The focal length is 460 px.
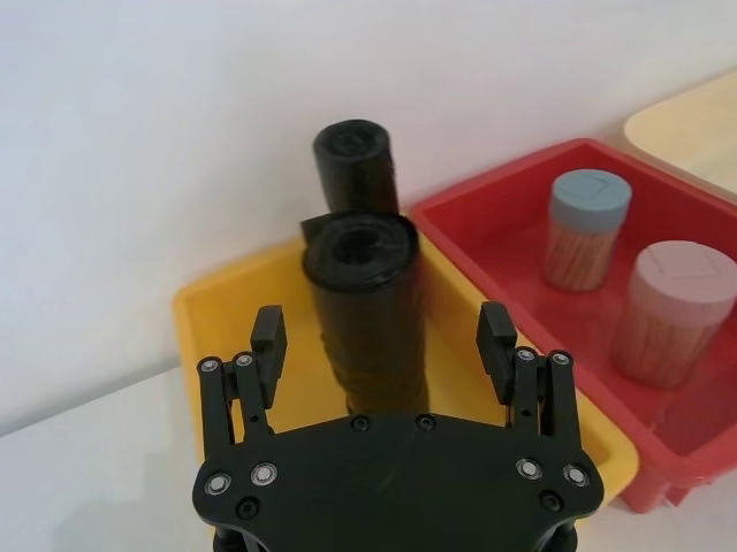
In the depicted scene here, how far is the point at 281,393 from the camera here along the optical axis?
0.328m

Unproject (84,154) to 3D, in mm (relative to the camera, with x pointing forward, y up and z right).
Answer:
(251, 69, -158)

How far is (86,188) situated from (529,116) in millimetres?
322

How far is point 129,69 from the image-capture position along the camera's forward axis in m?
0.236

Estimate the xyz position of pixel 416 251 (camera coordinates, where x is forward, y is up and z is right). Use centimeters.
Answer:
(17.1, 1.0, 1.8)

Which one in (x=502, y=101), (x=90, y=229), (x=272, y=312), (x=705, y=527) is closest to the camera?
(x=272, y=312)

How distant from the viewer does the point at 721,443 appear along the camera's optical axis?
200 millimetres

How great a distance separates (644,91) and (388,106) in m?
0.262

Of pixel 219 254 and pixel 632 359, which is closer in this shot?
pixel 632 359

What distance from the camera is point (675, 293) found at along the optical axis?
0.238 meters

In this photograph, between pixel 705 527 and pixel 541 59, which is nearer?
pixel 705 527

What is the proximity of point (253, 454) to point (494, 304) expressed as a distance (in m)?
0.103

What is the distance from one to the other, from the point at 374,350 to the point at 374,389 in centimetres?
3.1

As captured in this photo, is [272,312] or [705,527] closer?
[272,312]

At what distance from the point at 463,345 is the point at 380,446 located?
7.91 inches

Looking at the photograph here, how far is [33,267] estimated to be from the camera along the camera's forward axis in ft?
0.910

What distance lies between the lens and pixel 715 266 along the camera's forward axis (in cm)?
24.4

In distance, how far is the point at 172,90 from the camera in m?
0.251

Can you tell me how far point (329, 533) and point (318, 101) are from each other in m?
0.257

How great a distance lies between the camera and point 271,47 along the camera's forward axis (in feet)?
0.850

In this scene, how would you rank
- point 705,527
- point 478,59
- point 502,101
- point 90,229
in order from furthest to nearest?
point 502,101 > point 478,59 > point 90,229 > point 705,527

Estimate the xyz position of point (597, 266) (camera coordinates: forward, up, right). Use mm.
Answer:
(332, 8, 169)

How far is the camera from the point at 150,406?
0.337m
